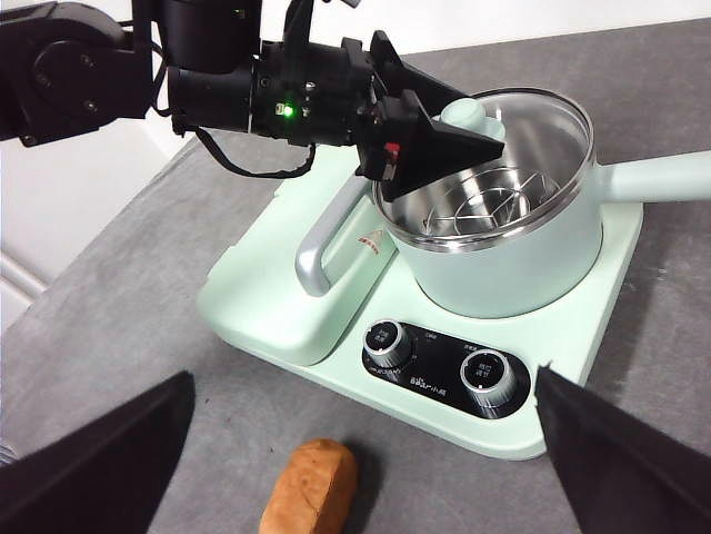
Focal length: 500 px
**Question:** How far from the camera would you say the point at (174, 206) is? Tell me briefly.
**Answer:** Roughly 83.2 centimetres.

**Question:** Which object lies further away from the lens, the point at (444, 78) or the point at (477, 484)? Answer in a sentence.
**Answer:** The point at (444, 78), it's more distant.

**Question:** Where along the depth axis is the point at (454, 61), counting from the camera? Answer in a sentence.
**Answer:** The point at (454, 61) sits about 76.6 centimetres away.

**Question:** What's the 3D distance the point at (477, 484) to the point at (34, 219)? Tell me briefly.
**Answer:** Straight line: 148.1 centimetres.

**Question:** Work out how far the point at (607, 114) is from the camera's viewpoint. Tell me briefly.
**Answer:** Somewhere near 55.3 centimetres.

